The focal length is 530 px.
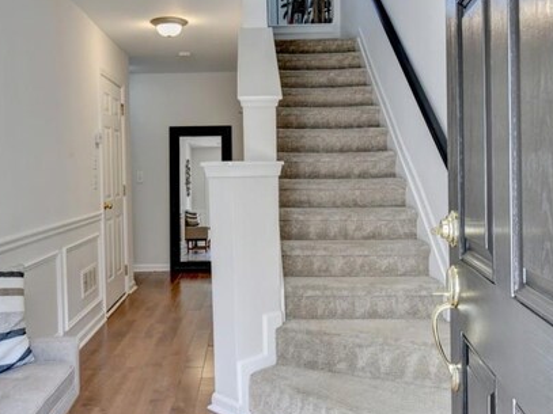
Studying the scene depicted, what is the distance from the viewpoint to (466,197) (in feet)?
3.39

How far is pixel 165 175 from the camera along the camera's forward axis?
6.45 metres

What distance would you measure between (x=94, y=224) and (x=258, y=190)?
2.12 meters

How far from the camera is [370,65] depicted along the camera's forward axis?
4658mm

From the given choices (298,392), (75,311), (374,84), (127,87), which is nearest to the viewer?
(298,392)

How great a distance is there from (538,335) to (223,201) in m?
1.96

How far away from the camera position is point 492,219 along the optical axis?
871 millimetres

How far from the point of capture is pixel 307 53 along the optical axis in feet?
16.6

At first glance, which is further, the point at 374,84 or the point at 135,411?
the point at 374,84

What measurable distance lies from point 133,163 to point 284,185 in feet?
11.2

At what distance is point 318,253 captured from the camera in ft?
10.2

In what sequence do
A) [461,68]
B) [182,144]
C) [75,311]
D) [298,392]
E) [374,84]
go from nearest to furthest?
[461,68] → [298,392] → [75,311] → [374,84] → [182,144]

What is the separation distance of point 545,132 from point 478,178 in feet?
0.97

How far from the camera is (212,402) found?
2714mm

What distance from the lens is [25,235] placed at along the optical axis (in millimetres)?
2760

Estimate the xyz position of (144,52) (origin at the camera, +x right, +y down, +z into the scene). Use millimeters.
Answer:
(-1359, -1599, 5296)

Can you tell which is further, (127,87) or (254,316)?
(127,87)

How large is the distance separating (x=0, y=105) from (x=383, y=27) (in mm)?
2693

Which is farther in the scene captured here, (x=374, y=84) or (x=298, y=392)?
(x=374, y=84)

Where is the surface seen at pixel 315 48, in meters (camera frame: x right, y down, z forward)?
(0.38, -1.54, 5.14)

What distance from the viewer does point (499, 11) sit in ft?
2.62

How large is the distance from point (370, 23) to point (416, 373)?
3.26 meters

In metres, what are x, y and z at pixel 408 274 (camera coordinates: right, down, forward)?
(0.74, 0.38, 3.16)
